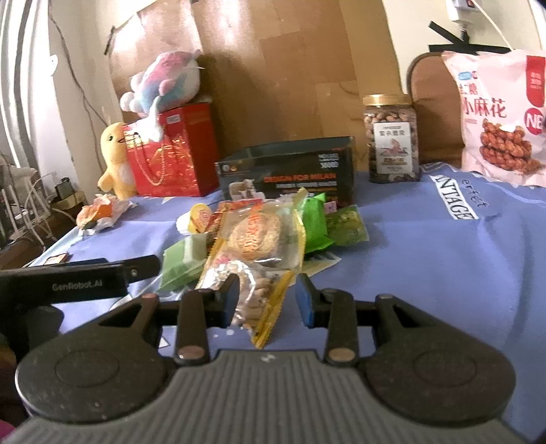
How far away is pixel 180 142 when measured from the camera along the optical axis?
482mm

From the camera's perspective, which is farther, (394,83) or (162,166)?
(162,166)

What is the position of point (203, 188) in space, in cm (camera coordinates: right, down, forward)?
(-13.8, -7.0, 52.8)

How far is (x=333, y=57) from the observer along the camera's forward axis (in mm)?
412

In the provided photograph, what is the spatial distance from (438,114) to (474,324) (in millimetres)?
416

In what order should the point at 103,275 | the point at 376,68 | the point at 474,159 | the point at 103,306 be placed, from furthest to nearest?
the point at 376,68, the point at 474,159, the point at 103,306, the point at 103,275

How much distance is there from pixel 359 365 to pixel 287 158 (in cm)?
30.7

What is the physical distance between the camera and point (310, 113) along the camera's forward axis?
0.49m

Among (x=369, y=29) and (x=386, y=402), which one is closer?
(x=386, y=402)

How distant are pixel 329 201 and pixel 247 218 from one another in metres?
0.13

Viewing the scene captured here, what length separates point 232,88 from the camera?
1.692 ft

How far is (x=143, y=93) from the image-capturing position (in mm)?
430

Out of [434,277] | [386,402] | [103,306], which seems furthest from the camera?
[103,306]

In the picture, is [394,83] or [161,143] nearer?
[394,83]

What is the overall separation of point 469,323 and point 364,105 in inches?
15.26

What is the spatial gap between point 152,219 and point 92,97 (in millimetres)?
600

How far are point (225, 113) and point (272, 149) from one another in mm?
180

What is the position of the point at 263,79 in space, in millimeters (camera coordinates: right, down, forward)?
(-9, -301, 483)

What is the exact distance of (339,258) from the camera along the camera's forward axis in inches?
9.64

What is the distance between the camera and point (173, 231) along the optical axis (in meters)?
0.38

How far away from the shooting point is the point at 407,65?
37.0cm

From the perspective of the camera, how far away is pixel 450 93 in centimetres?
34.3

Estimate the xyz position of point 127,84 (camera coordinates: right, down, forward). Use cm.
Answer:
(-41.4, -40.1, 58.7)
